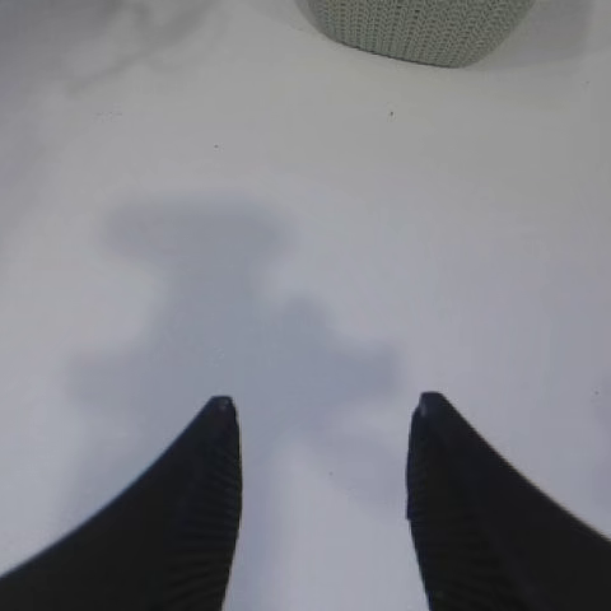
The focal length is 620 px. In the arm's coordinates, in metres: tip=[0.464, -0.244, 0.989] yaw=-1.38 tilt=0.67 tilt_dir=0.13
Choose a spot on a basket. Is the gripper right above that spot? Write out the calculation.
Basket: at (437, 32)
Where the gripper would land: (294, 428)
Gap right in the picture ≈ 0.082 m
Gap up in the picture ≈ 0.223 m
Picture right, in the arm's axes = (cos(yaw), sin(yaw)) = (cos(-1.38), sin(-1.38)) = (0.190, -0.982)
Picture up, in the arm's axes = (-sin(yaw), cos(yaw)) = (0.982, 0.190)
Move = gap right × picture right + gap up × picture up = 0.082 × (0.190, -0.982) + 0.223 × (0.982, 0.190) = (0.235, -0.038) m
Goal = tip + move = (0.464, -0.244) + (0.235, -0.038) = (0.699, -0.282) m
Length of the move = √(0.235² + (-0.038)²) = 0.238 m
Lined up (within 0.02 m)? 0.238 ≥ 0.02, so no
